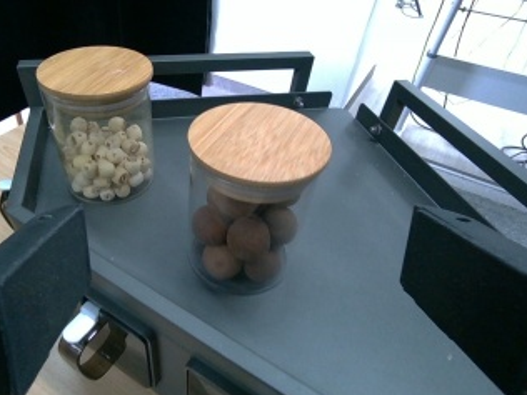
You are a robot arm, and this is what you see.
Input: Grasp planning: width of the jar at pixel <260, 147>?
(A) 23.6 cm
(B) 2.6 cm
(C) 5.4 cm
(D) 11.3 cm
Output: (C) 5.4 cm
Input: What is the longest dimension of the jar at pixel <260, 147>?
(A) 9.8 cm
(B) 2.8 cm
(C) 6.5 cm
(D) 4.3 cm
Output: (A) 9.8 cm
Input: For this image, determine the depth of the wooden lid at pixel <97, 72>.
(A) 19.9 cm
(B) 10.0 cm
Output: (A) 19.9 cm
